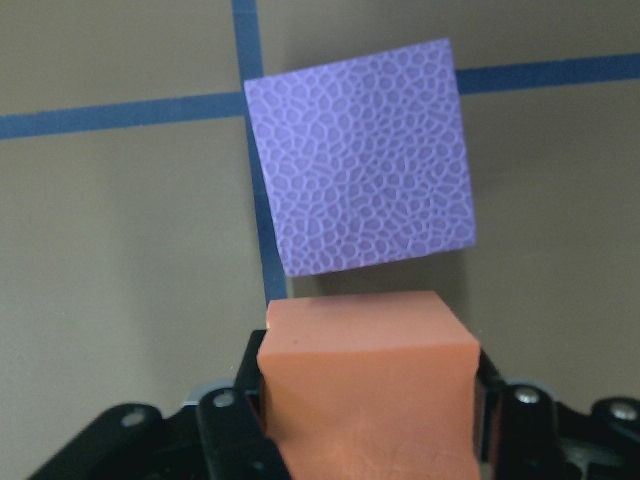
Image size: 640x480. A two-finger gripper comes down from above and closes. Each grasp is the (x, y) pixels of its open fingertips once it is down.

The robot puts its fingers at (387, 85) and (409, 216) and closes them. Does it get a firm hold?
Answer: No

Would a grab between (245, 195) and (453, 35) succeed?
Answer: Yes

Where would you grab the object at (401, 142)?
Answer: [[247, 183], [476, 137]]

